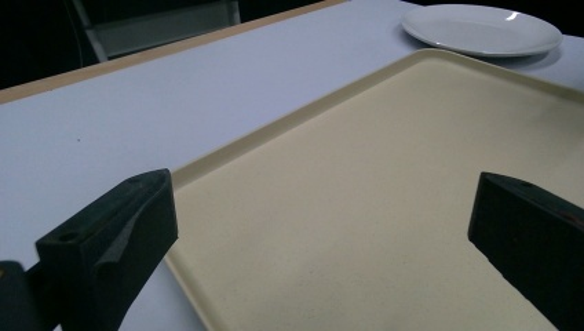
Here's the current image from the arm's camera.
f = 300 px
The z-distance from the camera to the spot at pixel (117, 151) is 26.1 cm.
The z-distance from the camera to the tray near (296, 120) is 27.7 cm.
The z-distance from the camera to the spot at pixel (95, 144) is 26.8 cm.
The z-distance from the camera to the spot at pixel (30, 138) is 27.6 cm.
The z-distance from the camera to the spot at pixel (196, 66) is 38.1 cm.
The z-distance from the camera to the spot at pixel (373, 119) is 28.4 cm.
